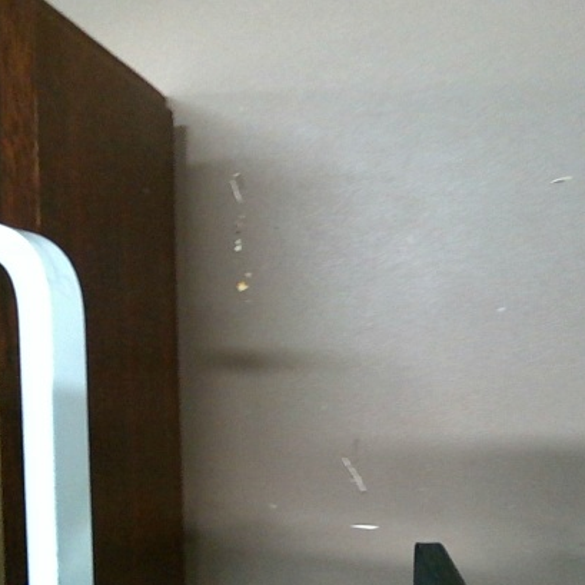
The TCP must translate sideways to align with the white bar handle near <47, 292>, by 0.041 m left.
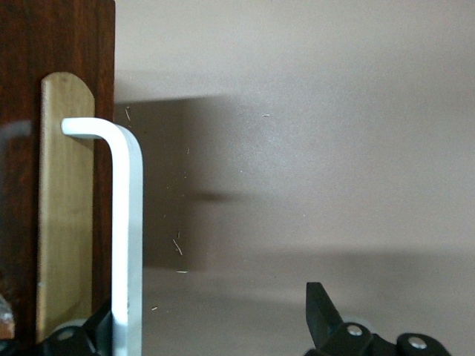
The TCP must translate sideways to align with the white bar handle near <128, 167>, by 0.034 m left.
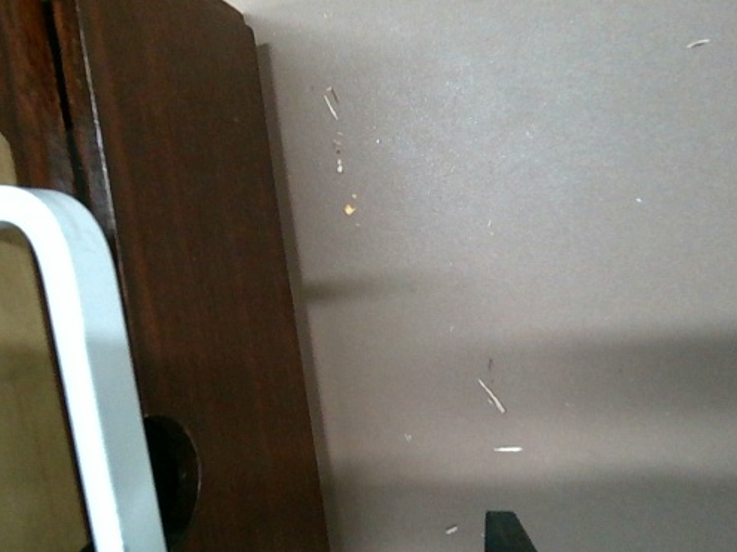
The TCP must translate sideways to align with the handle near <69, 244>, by 0.047 m left.
